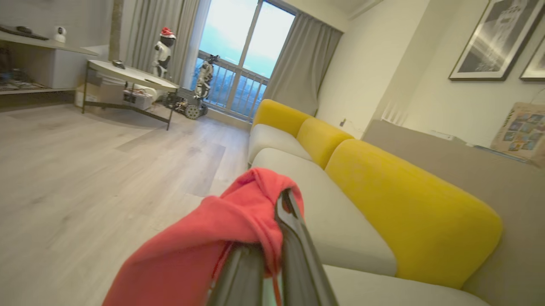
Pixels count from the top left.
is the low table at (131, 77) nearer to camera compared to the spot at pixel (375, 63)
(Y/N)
Y

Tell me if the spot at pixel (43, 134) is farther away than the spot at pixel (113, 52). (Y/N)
N

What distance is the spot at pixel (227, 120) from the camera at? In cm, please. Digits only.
379

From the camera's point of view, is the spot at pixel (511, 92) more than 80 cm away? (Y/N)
Y

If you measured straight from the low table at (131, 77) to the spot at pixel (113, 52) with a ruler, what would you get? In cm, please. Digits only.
104

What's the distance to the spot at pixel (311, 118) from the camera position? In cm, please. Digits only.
284

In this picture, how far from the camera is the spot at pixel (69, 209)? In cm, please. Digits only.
91

